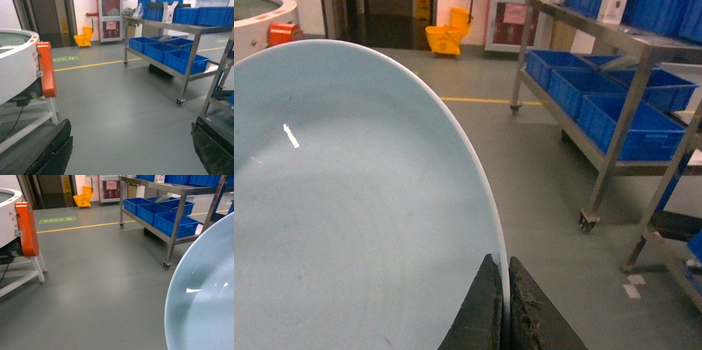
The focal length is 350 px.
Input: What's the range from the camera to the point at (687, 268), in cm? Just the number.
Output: 122.4
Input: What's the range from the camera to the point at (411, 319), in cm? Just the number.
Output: 11.0
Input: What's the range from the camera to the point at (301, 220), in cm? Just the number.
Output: 13.7
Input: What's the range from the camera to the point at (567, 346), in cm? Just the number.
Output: 6.6
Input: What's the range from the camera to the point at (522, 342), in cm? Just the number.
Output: 7.3
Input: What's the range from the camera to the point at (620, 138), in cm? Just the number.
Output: 146.9
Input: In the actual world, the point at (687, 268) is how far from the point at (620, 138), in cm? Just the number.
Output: 56.5
